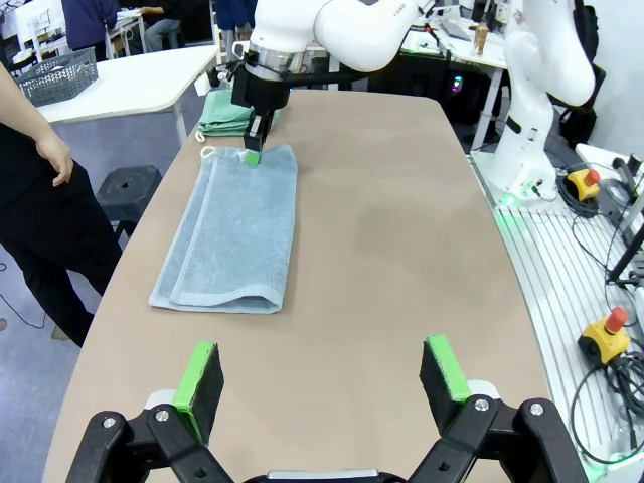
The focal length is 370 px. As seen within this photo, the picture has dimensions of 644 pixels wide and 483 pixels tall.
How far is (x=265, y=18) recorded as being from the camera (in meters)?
0.447

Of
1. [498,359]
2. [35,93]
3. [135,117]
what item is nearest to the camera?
[498,359]

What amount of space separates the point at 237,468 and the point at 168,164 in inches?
83.98

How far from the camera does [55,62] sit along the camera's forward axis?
1.069 metres

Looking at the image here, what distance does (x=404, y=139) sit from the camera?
2.447 ft

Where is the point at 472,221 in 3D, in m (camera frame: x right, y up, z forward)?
(0.253, 0.043, 0.572)

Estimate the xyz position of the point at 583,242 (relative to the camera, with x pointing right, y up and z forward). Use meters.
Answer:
(0.659, 0.015, 0.751)

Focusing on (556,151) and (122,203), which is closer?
(122,203)

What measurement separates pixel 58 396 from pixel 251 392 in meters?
1.337

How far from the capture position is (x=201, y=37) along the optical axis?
3217 millimetres

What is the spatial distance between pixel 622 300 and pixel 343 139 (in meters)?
0.738

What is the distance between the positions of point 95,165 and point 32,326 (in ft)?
4.180

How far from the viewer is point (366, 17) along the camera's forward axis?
412 millimetres

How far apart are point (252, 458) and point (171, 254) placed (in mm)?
314

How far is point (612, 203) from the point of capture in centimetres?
80.7

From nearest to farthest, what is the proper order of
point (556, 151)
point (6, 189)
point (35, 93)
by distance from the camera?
point (6, 189) < point (35, 93) < point (556, 151)

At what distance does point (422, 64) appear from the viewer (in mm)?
1701

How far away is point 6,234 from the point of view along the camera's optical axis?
0.666m

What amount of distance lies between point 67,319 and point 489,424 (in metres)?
1.291

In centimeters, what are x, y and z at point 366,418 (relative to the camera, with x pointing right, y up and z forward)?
(5.0, -18.1, 35.9)

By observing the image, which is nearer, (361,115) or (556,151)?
(361,115)

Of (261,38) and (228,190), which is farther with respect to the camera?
(228,190)

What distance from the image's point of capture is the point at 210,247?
1.709 ft
